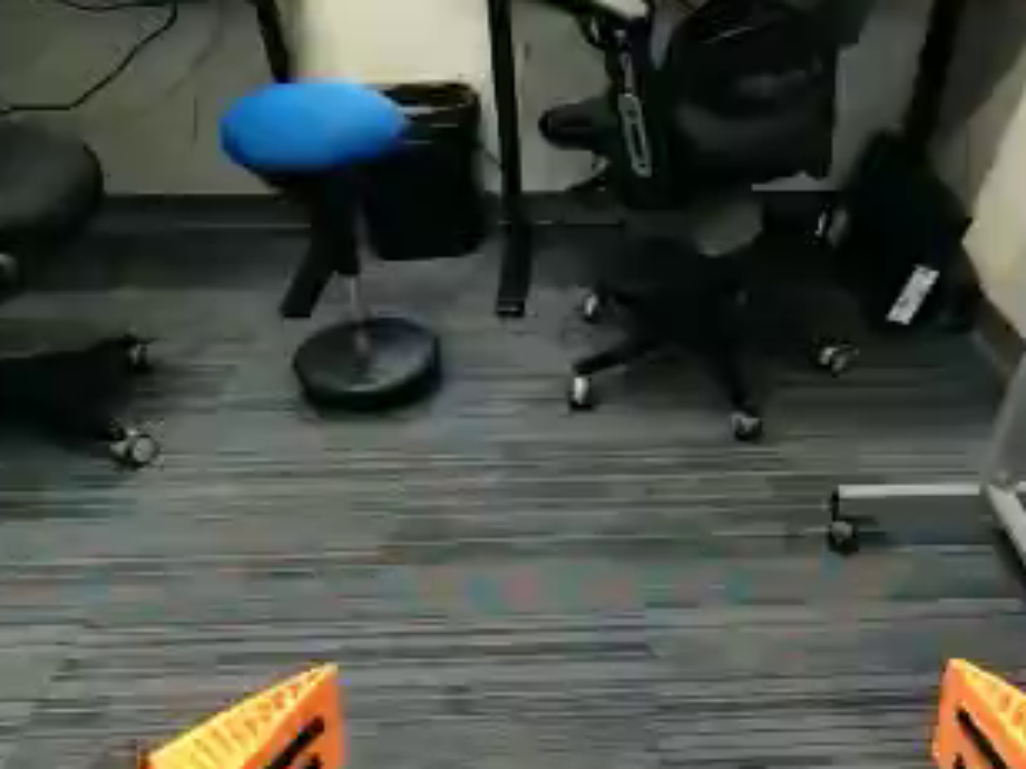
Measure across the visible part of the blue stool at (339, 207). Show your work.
Real size: about 61.2 cm
Edges: (300, 84), (402, 402)
Size in pixels = sqrt((402 - 300)^2 + (402 - 84)^2) = 334 px
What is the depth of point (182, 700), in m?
1.178
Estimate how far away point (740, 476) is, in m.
1.581
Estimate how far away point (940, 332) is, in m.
2.021
